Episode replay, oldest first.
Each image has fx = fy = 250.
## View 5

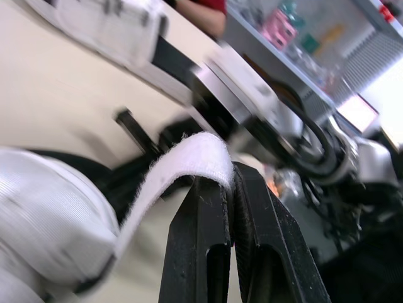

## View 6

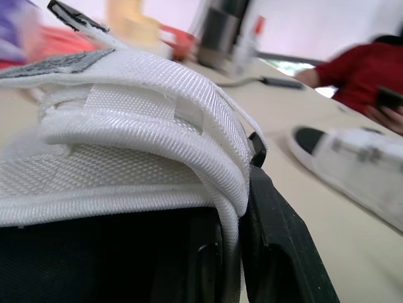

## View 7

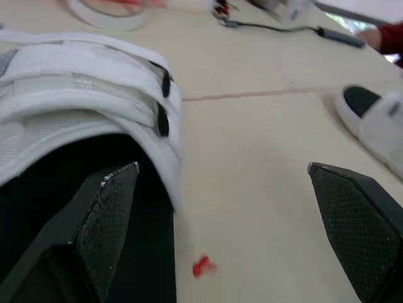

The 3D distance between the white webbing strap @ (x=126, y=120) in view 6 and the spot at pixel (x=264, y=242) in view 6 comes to 4.1 cm.
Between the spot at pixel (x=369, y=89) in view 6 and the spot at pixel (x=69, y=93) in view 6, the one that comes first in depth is the spot at pixel (x=69, y=93) in view 6.
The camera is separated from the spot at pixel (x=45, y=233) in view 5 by 9.4 cm.
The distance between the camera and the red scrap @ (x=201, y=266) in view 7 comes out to 13.8 cm.
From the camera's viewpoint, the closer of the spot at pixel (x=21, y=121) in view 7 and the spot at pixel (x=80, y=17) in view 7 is the spot at pixel (x=21, y=121) in view 7.
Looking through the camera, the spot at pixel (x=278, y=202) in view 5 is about 7.0 cm away.
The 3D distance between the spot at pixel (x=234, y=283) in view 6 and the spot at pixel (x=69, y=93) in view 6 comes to 6.5 cm.
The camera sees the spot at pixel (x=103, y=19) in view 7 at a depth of 28.0 cm.
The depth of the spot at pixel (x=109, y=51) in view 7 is 13.9 cm.
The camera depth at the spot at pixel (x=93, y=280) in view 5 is 10.8 cm.
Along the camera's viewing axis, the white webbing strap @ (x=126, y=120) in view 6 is 5.5 cm out.
